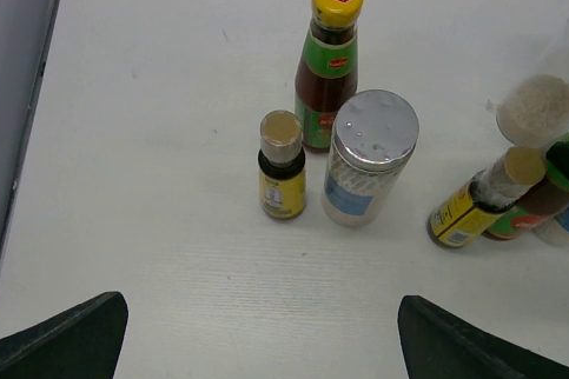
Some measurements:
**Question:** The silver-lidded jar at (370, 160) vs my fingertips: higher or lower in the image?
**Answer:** Higher.

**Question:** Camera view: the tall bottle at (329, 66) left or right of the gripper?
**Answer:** right

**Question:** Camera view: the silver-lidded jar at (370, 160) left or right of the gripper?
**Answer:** right

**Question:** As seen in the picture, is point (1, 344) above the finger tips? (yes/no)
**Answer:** No.

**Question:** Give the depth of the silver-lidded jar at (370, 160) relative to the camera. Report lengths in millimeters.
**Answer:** 301

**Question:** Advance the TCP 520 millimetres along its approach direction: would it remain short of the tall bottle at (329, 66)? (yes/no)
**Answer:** No.

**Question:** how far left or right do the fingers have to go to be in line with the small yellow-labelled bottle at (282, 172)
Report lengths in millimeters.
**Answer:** right 6

